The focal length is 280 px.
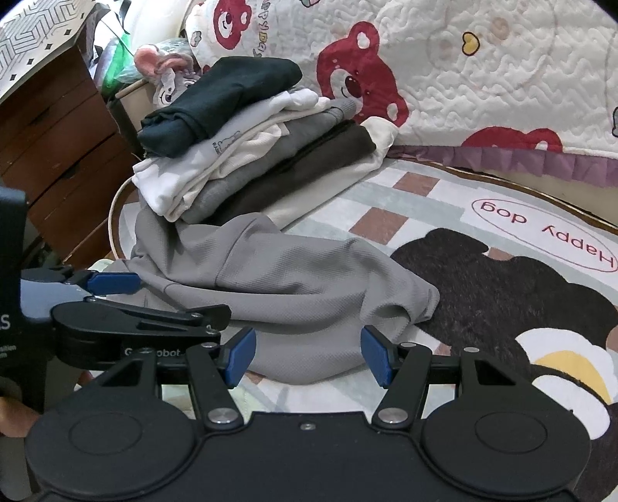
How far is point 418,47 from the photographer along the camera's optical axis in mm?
359

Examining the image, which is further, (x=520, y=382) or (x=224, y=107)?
(x=224, y=107)

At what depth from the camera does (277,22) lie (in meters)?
0.503

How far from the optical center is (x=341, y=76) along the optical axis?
517mm

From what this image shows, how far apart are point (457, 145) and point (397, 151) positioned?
139 mm

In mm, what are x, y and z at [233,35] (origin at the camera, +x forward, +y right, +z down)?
(619, -215, -681)

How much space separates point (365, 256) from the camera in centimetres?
33.7

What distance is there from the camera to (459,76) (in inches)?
13.78

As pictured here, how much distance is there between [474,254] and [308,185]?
0.283 m

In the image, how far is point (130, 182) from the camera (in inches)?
24.81

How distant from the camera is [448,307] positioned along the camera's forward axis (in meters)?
0.303

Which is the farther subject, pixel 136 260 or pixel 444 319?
pixel 136 260

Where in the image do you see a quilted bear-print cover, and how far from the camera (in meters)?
(464, 77), 0.346 meters

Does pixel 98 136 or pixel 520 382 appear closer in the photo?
pixel 520 382

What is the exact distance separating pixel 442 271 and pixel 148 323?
329 mm

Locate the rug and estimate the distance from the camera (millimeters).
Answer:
(483, 263), 327 millimeters

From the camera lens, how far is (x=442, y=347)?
10.76 inches

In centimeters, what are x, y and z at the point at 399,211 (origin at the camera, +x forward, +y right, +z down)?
(43.7, 14.7, -9.1)

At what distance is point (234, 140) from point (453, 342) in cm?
38.3
